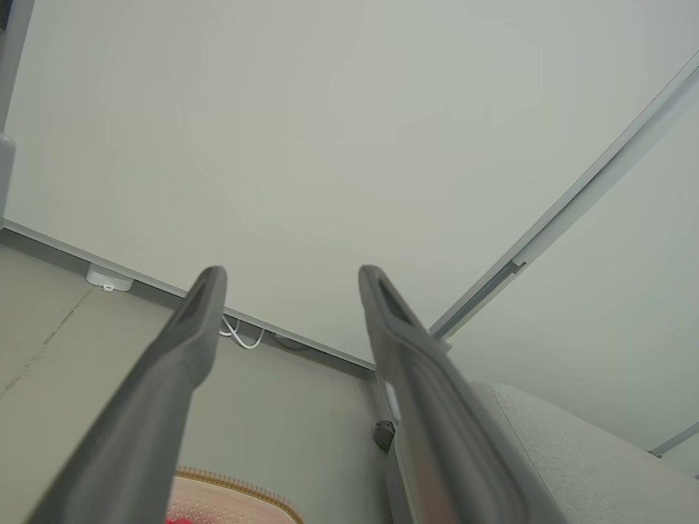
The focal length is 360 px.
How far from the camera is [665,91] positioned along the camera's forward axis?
0.682 m

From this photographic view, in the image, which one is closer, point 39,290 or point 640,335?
point 39,290

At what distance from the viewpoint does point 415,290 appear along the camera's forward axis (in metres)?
0.845

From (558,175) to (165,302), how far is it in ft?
2.889

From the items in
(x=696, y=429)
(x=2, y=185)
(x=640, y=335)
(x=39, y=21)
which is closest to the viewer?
(x=39, y=21)

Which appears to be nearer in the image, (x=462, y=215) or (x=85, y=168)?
(x=85, y=168)

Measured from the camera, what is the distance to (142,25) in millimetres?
475

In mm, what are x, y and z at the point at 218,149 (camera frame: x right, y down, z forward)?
(-229, -198, 593)

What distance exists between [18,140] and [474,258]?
2.987 ft

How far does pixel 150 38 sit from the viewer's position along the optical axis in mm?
486

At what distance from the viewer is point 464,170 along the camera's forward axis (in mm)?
701

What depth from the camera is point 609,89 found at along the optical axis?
664mm

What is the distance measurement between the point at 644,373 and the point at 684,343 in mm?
140

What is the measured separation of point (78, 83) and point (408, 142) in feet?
1.836

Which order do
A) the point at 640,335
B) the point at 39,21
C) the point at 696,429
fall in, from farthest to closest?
the point at 696,429 → the point at 640,335 → the point at 39,21

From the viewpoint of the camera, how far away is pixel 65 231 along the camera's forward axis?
0.617 metres

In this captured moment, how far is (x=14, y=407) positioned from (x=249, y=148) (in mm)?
543

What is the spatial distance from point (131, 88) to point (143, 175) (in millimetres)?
145

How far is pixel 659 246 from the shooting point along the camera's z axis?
0.893 metres

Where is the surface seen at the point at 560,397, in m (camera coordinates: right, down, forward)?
(0.646, 0.416, 1.173)

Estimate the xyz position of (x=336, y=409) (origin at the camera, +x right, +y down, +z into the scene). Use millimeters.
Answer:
(-33, 354, 865)

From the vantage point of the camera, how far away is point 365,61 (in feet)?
1.856

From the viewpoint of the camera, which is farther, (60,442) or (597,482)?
(597,482)
